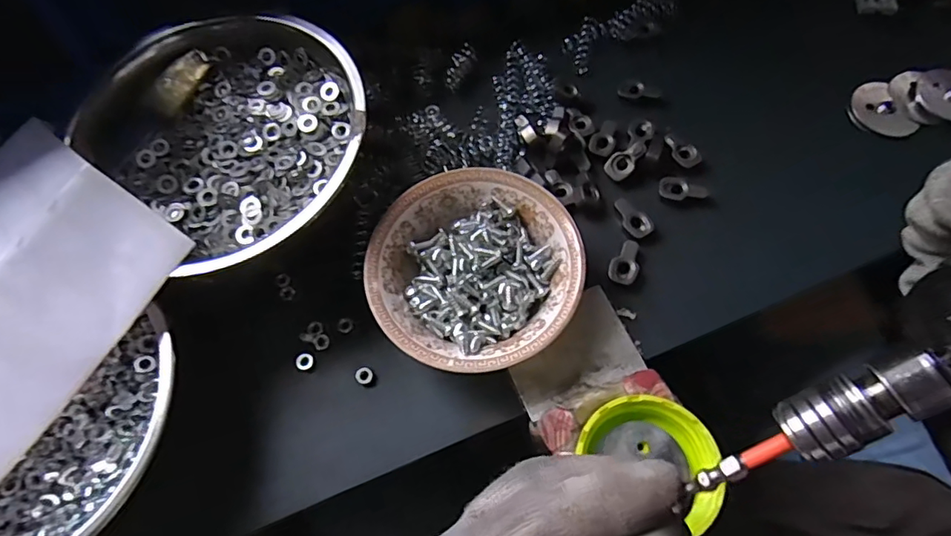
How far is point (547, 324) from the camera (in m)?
0.291
